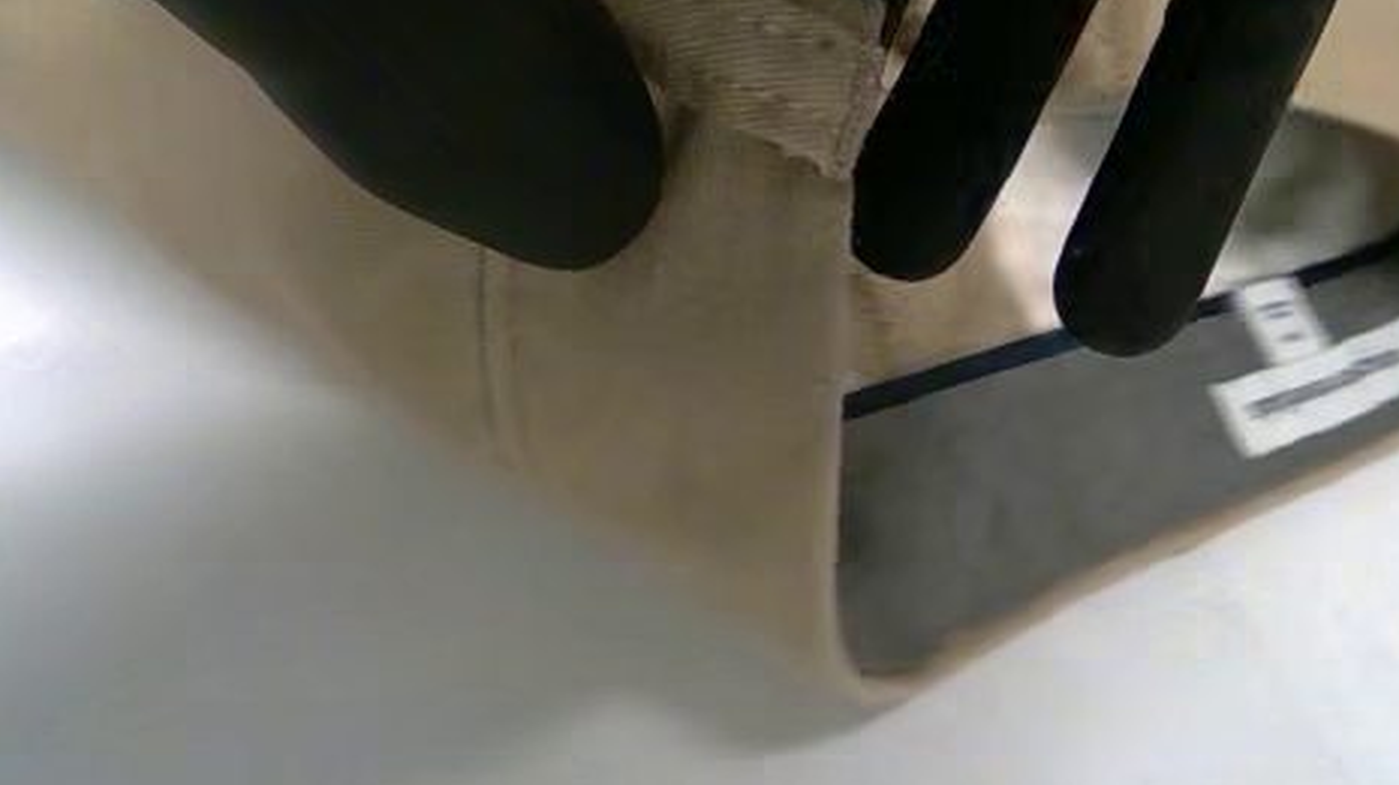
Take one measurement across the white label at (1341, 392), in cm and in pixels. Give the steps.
True size ≈ 1.8 cm
Edges: (1326, 349), (1351, 420)
Apparent size = sqrt((1351 - 1326)^2 + (420 - 349)^2) = 75 px
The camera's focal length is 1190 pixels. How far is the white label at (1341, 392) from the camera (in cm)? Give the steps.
Depth = focal length * true size / apparent size = 1190 * 1.8 / 75 = 28.6 cm
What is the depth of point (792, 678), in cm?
22.2
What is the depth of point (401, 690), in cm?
20.1
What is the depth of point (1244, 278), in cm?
28.9
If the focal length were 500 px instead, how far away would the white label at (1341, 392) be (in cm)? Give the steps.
Depth = focal length * true size / apparent size = 500 * 1.8 / 75 = 12.0 cm
